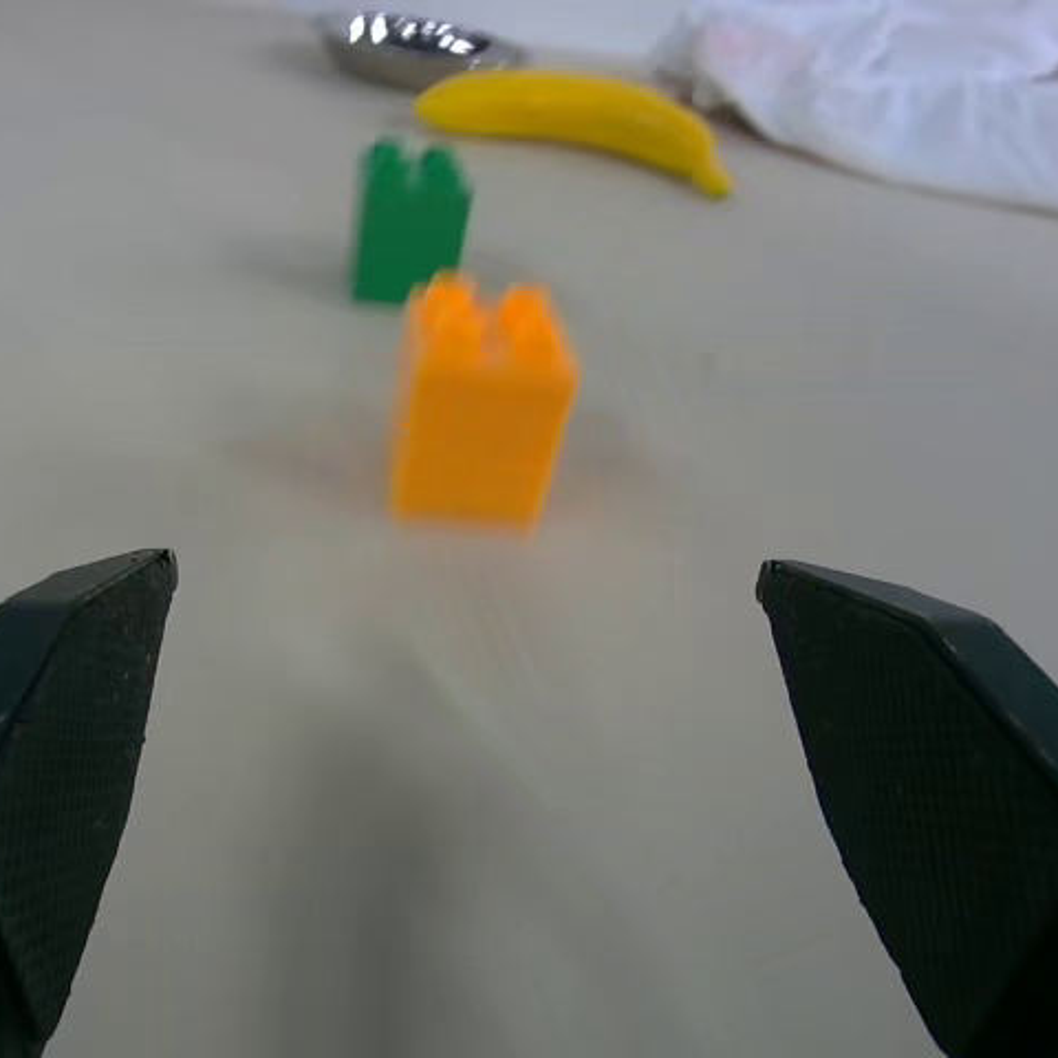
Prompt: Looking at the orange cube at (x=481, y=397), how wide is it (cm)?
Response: Roughly 3.6 cm

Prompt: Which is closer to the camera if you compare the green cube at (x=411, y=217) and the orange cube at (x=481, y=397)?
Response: The orange cube

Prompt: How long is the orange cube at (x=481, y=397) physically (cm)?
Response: Roughly 5.2 cm

